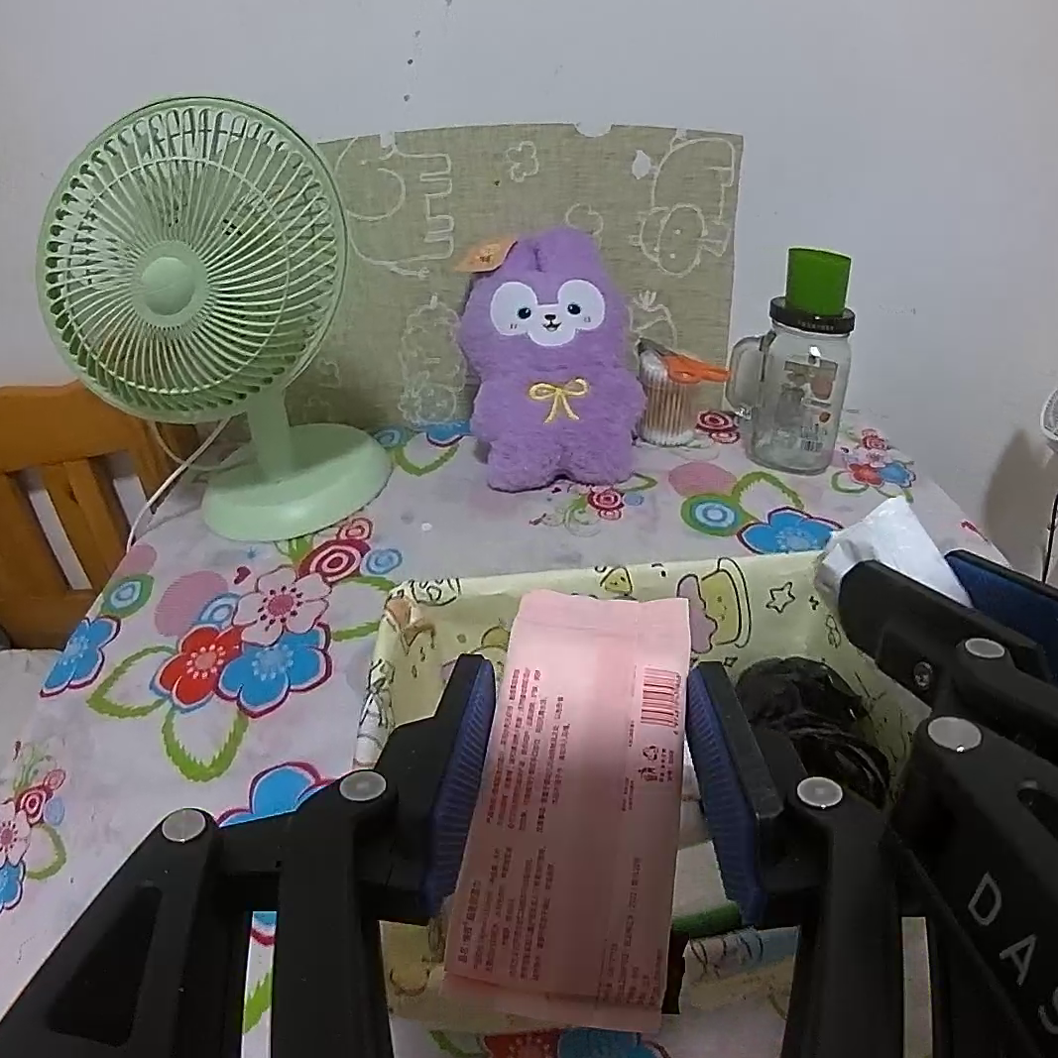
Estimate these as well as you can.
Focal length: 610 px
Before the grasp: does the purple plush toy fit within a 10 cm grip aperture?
no

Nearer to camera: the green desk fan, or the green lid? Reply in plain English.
Of the green desk fan and the green lid, nearest the camera position is the green desk fan.

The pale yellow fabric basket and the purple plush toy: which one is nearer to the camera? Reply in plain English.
Checking the pale yellow fabric basket against the purple plush toy, the one with less depth is the pale yellow fabric basket.

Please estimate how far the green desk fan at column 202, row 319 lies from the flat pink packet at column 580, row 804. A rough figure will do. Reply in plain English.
The distance from the green desk fan to the flat pink packet is 34 cm.

